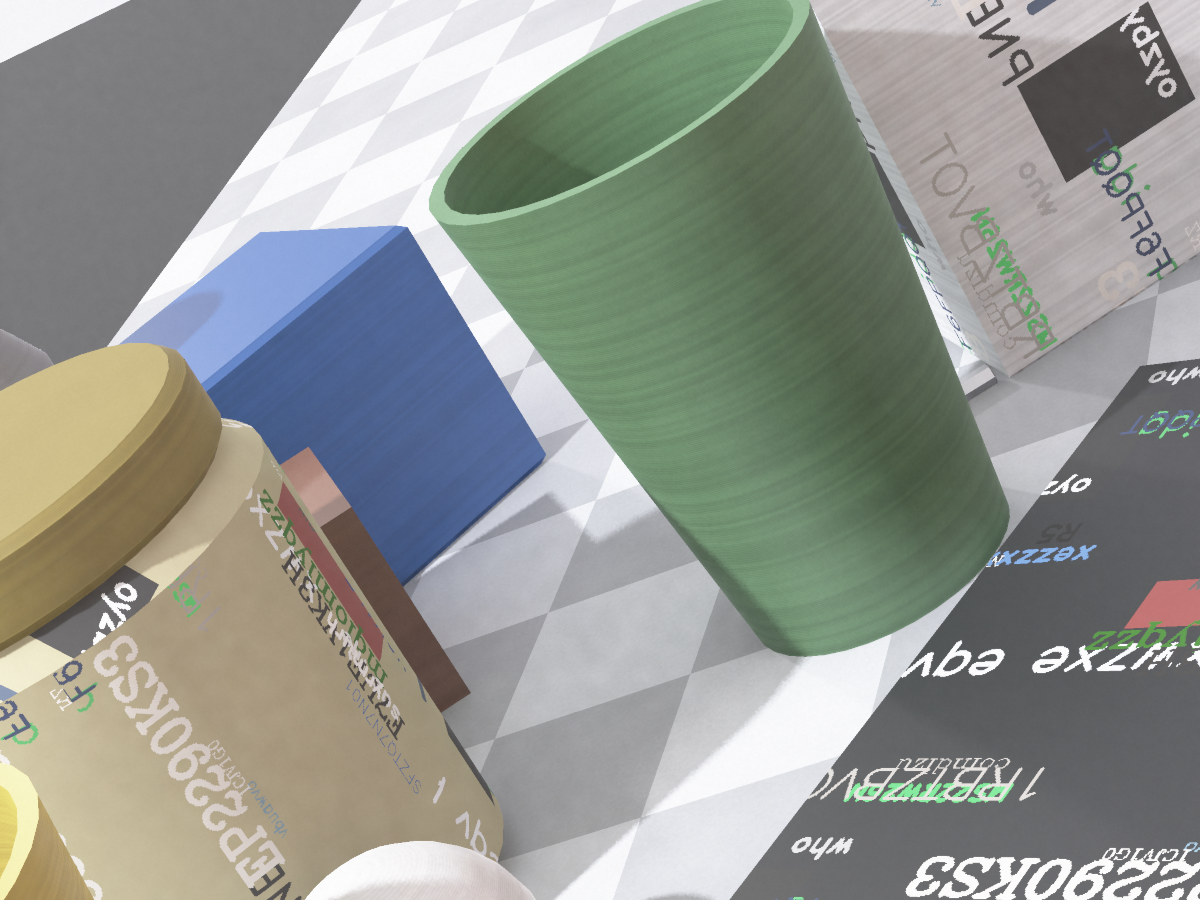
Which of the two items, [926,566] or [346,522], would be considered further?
[346,522]

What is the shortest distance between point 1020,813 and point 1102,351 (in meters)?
0.156

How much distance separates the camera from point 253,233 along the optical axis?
3.091ft

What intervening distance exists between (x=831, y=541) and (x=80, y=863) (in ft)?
0.442

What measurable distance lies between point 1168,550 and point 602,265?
0.327 feet

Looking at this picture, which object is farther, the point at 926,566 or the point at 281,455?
the point at 281,455

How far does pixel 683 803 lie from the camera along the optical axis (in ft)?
1.667

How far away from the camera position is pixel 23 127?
5.054m

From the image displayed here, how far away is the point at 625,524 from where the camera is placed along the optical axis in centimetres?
61.5

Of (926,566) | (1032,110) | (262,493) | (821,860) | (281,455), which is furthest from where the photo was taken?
(281,455)

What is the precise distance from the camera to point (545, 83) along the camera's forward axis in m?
0.539

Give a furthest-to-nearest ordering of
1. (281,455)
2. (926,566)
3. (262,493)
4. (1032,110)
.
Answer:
(281,455)
(1032,110)
(926,566)
(262,493)

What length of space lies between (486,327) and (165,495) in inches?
11.61

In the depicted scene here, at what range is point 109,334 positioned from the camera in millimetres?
3725

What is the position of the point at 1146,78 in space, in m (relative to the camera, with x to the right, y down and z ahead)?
(0.102, -0.070, 0.572)

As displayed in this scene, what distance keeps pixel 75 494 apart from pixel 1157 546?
6.63 inches

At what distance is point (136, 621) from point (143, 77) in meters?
4.536

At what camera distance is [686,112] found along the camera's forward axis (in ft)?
1.774

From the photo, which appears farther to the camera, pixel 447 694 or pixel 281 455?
pixel 281 455

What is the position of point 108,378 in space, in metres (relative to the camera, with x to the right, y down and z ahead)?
(-0.080, -0.012, 0.499)

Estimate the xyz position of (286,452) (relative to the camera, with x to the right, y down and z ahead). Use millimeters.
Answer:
(-64, 1, 628)

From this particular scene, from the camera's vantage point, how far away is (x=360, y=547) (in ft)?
1.875

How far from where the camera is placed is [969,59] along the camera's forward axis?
0.561 m
